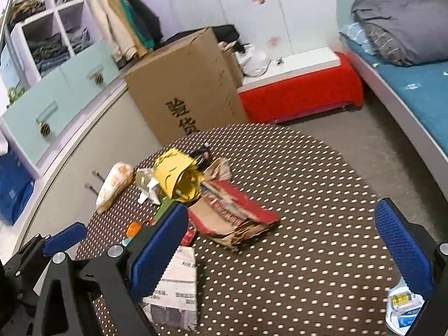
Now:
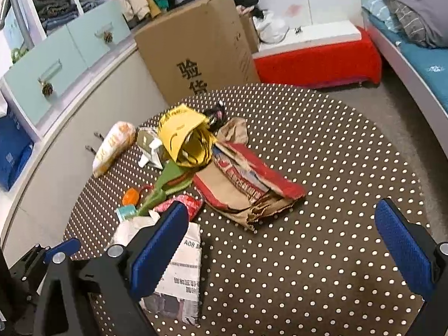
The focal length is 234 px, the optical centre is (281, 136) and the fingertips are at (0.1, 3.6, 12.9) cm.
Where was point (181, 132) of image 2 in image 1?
[174, 173]
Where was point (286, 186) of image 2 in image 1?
[261, 214]
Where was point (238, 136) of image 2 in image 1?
[222, 174]
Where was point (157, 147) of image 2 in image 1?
[154, 186]
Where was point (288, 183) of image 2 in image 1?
[263, 212]
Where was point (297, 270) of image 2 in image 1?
[276, 281]
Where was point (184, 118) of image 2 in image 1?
[176, 161]
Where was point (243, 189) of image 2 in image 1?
[226, 218]
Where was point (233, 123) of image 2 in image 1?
[217, 163]
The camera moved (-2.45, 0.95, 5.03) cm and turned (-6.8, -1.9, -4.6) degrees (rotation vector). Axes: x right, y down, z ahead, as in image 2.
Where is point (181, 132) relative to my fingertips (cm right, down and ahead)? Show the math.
In image 1: (174, 173)
Lens distortion: too large to triangulate
Estimated depth: about 26.1 cm
Right of the camera: about -11.9 cm
Down from the camera: about -0.4 cm
Offset = (right, down, depth) - fingertips = (-11.9, -0.4, 26.1) - (0.1, 3.6, 12.9) = (-12.0, -4.0, 13.2) cm
Would closing now pinch that exact spot? no
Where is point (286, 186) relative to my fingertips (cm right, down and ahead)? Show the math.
In image 1: (261, 214)
Lens distortion: small
Without the rotation = (261, 214) rotated by (6.8, 1.9, 4.6) degrees = (264, 183)
Shift in x = 264 - 286 = -22 px
Pixels from centre = 264 - 281 = -17 px
Depth = (focal length * move right - pixels from centre * move ahead) / shift = (234 * (-2.45) - (-17) * 5.03) / (-22) = (-573.3 - (-85.51)) / (-22) = -487.79 / (-22) = 22.2 cm
Right of the camera: about 0.5 cm
Down from the camera: about 4.9 cm
Offset = (right, down, depth) - fingertips = (0.5, 4.9, 22.2) - (0.1, 3.6, 12.9) = (0.4, 1.3, 9.3) cm
Would closing now pinch that exact spot? no
